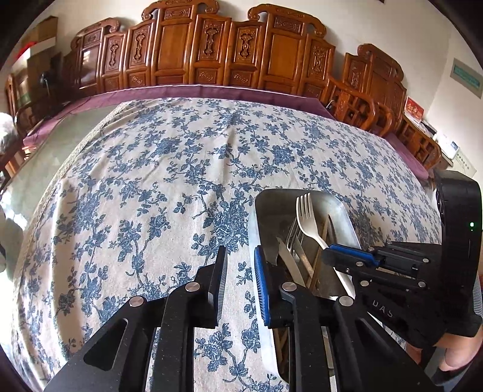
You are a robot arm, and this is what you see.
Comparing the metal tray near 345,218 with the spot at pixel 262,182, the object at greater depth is the spot at pixel 262,182.
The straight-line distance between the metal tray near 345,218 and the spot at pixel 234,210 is 15 cm.
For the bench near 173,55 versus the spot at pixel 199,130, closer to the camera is the spot at pixel 199,130.
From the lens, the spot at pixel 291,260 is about 19 cm away.
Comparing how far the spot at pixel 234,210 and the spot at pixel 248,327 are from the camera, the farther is the spot at pixel 234,210.
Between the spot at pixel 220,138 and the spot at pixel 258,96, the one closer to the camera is the spot at pixel 220,138.
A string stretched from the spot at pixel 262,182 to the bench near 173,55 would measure 115 cm.
